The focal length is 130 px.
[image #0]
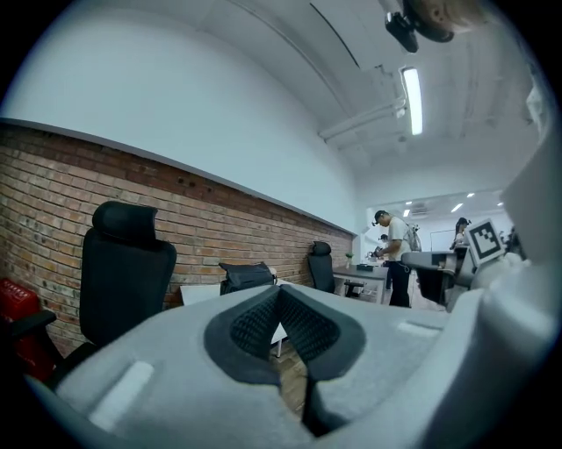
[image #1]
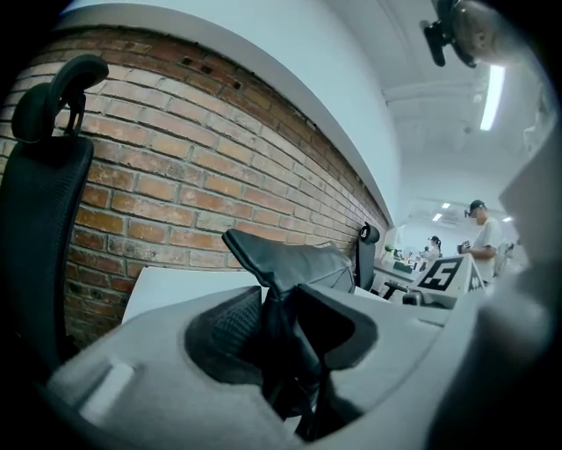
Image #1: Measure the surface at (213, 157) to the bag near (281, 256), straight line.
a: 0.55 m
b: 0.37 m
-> b
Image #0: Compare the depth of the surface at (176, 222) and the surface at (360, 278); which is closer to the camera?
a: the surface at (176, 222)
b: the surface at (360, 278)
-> a
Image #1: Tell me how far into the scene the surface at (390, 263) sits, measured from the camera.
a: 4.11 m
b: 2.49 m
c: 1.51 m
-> c
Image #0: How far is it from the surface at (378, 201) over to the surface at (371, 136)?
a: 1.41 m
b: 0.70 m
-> a
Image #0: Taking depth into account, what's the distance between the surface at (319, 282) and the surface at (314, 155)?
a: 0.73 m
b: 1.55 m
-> b
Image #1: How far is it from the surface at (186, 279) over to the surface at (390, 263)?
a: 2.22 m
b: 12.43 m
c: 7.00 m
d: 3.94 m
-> a
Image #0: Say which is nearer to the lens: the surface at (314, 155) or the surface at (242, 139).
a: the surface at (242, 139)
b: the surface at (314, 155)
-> a
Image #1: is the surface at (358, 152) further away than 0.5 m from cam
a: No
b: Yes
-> b
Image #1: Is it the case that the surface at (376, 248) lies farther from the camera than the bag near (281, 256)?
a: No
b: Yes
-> b
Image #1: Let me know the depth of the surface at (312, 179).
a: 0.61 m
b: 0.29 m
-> a
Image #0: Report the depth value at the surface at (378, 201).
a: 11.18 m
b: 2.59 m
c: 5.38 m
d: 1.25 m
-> b
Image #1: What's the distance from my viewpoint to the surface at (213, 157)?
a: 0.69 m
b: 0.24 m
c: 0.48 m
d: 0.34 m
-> d
